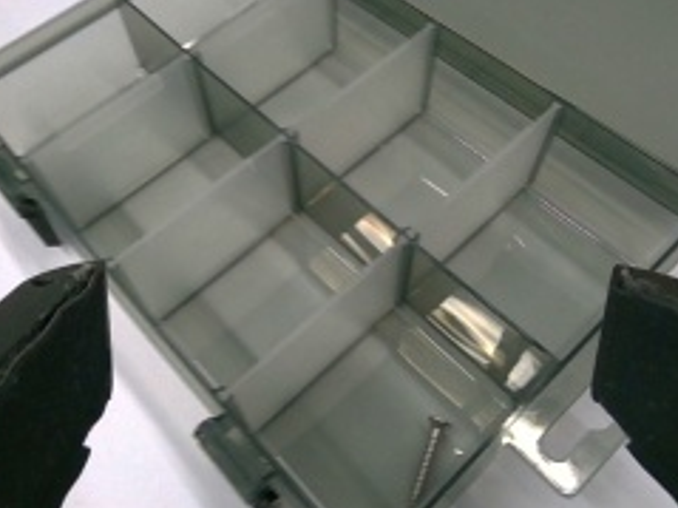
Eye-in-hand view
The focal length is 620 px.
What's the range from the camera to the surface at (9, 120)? about 21.0 centimetres
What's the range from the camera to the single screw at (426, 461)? about 17.2 centimetres
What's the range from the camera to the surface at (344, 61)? about 24.6 centimetres
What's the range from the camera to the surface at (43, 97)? about 21.7 centimetres
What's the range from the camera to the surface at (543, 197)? about 21.2 centimetres
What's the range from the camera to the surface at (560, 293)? about 19.6 centimetres
